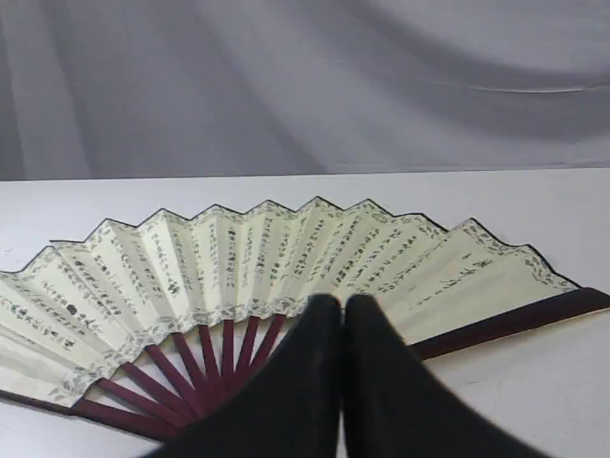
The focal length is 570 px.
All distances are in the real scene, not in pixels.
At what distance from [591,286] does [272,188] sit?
35.8 cm

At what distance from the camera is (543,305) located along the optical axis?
44.7 centimetres

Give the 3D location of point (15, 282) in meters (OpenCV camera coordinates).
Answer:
(-0.246, 0.045, 0.508)

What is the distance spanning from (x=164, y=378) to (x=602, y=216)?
0.463 meters

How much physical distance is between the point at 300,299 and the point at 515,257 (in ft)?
0.663

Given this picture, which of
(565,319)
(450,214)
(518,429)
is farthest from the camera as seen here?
(450,214)

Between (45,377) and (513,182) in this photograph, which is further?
(513,182)

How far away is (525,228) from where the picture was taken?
568 millimetres

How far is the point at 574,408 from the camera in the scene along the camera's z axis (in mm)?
356

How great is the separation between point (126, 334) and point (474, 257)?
301 mm

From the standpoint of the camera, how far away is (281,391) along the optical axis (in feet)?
0.259

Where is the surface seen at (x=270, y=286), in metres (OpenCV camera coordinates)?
(-0.029, 0.049, 0.487)

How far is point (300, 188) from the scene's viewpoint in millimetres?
671

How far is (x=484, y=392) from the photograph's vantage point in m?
0.372

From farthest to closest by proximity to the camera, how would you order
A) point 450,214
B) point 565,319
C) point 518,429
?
point 450,214 → point 565,319 → point 518,429

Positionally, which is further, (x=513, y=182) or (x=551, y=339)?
(x=513, y=182)

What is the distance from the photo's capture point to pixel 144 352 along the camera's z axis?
0.420m

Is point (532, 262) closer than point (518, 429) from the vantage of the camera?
No

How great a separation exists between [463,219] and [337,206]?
13.5cm

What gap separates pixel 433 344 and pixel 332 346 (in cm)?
33.3

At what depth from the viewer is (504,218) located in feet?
1.932

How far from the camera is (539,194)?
63.8cm

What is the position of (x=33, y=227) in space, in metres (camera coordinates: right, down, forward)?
(-0.275, -0.002, 0.604)
